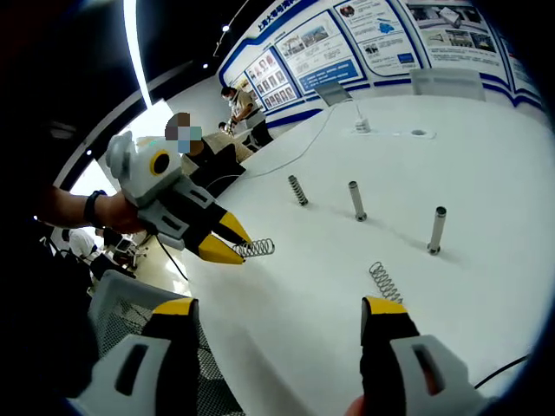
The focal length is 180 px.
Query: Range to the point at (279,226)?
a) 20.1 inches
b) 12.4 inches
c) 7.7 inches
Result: b)
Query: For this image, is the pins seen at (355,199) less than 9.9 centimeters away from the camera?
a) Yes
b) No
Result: b)
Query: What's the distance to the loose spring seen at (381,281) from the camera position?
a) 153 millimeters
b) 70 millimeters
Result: a)
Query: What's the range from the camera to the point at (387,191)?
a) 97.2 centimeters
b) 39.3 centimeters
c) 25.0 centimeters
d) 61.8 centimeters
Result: c)
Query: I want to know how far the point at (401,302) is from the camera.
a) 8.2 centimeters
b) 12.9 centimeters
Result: b)
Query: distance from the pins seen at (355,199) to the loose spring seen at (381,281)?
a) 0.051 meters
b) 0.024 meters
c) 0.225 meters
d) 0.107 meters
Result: d)
